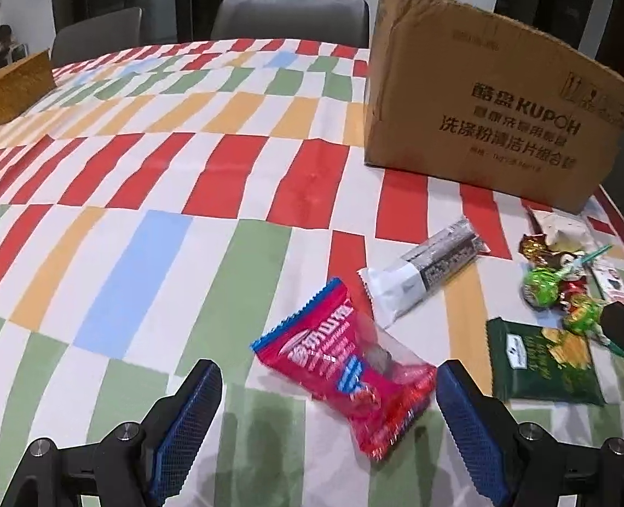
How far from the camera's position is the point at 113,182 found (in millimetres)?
247

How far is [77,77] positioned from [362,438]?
2.564 feet

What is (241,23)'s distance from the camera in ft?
2.166

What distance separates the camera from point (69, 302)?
0.168 metres

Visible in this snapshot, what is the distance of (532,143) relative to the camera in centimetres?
22.1

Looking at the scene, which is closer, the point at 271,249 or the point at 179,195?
the point at 271,249

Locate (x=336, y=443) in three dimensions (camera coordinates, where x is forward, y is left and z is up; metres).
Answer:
(0.130, -0.010, -0.083)

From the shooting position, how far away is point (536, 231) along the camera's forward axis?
237 millimetres

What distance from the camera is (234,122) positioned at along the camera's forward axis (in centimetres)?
31.8

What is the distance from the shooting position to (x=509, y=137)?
0.223 m

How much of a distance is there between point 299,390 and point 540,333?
5.59 inches

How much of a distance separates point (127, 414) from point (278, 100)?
1.136ft

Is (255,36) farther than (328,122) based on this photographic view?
Yes

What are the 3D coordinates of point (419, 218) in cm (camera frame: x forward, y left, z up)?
(23.4, -7.7, 2.6)

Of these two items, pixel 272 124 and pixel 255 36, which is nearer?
pixel 272 124

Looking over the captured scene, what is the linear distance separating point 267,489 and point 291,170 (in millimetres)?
221

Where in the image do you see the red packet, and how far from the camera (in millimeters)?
(352,369), 127 millimeters

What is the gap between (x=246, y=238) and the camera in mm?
210
